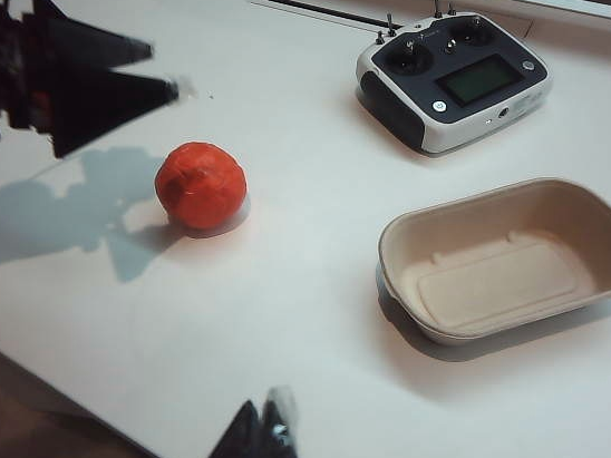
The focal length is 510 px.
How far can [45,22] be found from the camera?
1.139 feet

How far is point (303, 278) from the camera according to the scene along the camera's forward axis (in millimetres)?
423

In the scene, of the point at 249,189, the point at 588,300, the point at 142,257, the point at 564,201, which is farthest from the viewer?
the point at 249,189

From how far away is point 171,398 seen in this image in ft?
1.204

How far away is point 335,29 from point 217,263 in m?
0.393

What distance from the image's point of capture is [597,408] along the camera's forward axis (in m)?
0.344

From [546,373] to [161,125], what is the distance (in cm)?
44.5

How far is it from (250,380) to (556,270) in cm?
25.8

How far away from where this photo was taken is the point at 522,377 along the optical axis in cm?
36.1

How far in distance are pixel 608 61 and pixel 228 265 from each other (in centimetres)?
50.2

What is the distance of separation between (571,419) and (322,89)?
411mm

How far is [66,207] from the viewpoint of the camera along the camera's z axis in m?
0.492

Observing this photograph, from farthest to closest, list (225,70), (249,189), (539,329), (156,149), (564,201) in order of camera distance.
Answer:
(225,70) → (156,149) → (249,189) → (564,201) → (539,329)

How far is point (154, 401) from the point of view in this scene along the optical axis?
366 mm

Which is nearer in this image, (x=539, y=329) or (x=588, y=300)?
(x=588, y=300)

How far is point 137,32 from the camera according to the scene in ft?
2.278

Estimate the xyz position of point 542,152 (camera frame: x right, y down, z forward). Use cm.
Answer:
(23.5, -7.6, 50.1)

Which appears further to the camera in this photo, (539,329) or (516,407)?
(539,329)

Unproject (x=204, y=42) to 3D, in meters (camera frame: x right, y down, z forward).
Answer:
(-0.133, -0.247, 0.667)

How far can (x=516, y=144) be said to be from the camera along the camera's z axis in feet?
1.673

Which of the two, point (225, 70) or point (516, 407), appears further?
point (225, 70)

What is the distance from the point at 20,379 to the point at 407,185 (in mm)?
368

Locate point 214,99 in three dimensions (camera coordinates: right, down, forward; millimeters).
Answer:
(-106, -151, 588)
